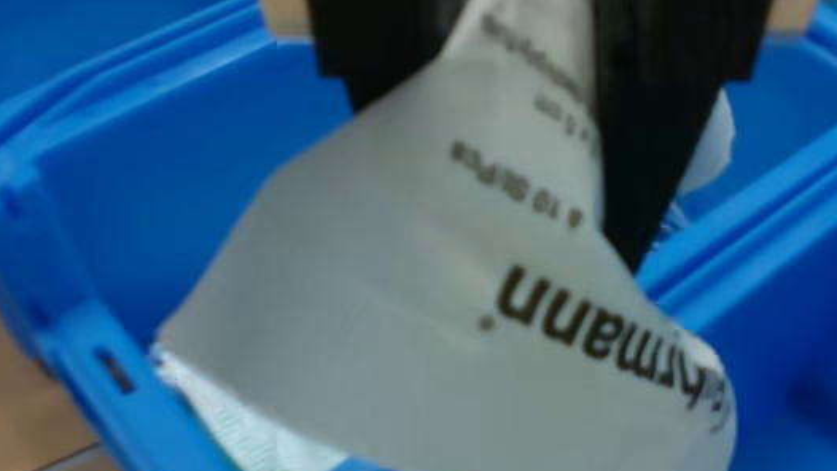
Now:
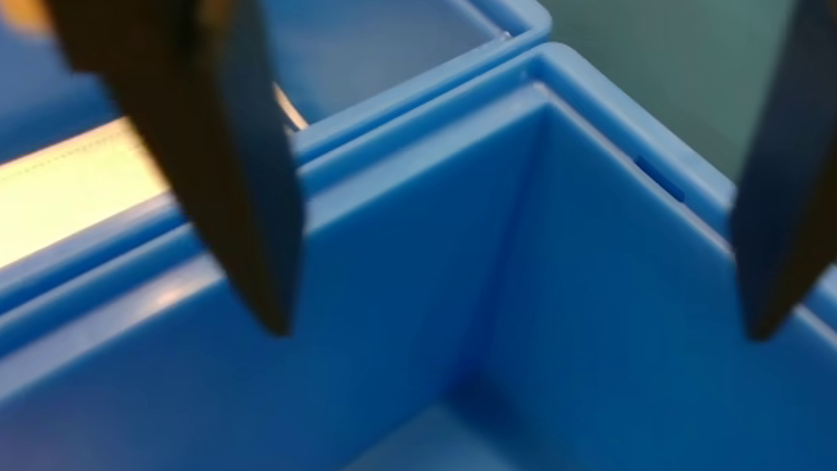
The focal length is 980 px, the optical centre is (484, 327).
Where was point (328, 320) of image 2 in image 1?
[759, 336]
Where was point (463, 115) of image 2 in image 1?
out of view
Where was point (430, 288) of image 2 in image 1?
[817, 306]
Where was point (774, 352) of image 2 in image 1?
out of view
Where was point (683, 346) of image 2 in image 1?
out of view
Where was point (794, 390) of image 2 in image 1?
out of view
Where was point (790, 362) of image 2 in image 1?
out of view
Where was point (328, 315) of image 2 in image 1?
[761, 332]
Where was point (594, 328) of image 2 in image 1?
out of view
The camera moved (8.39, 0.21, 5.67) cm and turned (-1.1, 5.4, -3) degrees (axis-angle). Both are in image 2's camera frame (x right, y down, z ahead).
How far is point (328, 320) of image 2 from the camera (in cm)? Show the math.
Same point in image 1: (759, 336)
Lens distortion: small
Without the rotation = (759, 336) rotated by (1.1, -5.4, 3) degrees = (661, 329)
Parallax in x = 661 − 328 = 333 px
Pixels from centre = 661 − 484 = 177 px
Depth = (focal length × move right − pixels from centre × move ahead) / parallax = (980 × 8.39 − 177 × 5.67) / 333 = (8222.2 − 1003.59) / 333 = 7218.61 / 333 = 21.7 cm
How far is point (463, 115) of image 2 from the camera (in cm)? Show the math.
Same point in image 1: out of view, so can't triangulate
Estimated depth ≈ 21.1 cm
